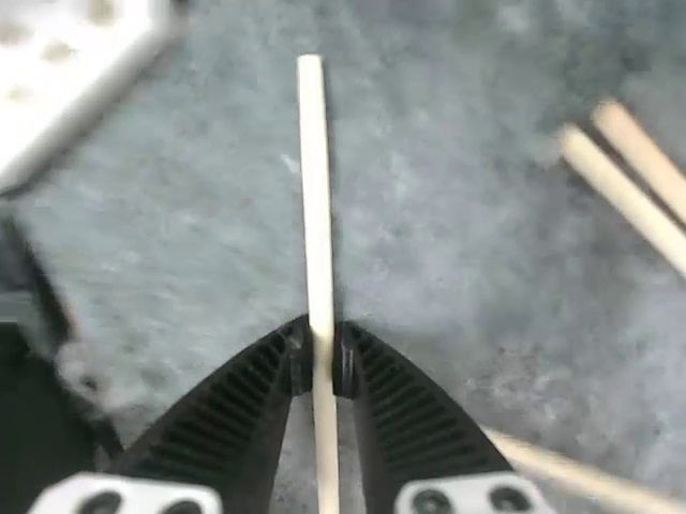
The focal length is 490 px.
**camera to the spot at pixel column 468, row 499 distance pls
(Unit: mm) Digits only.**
72

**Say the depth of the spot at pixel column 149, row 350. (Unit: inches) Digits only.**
5.3

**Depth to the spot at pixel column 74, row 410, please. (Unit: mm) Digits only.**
137

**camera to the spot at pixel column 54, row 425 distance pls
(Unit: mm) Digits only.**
130

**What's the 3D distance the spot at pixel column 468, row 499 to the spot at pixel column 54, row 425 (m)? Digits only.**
0.111

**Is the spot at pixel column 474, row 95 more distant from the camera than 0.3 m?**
no

